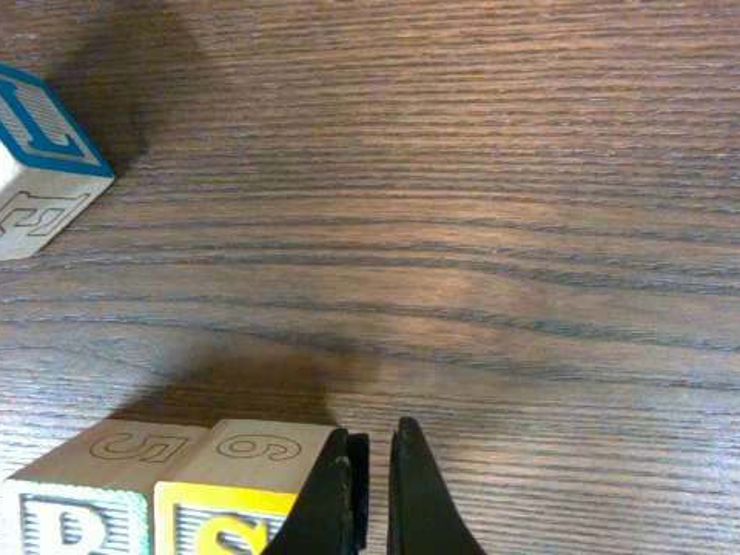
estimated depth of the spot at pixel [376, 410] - 11.6 centimeters.
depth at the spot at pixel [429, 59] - 10.8 centimeters.
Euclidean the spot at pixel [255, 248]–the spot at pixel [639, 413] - 9.3 centimeters.
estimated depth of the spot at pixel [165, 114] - 11.5 centimeters.
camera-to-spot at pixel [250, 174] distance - 11.4 centimeters.
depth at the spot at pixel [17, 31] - 11.7 centimeters.
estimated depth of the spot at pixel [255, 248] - 11.6 centimeters.
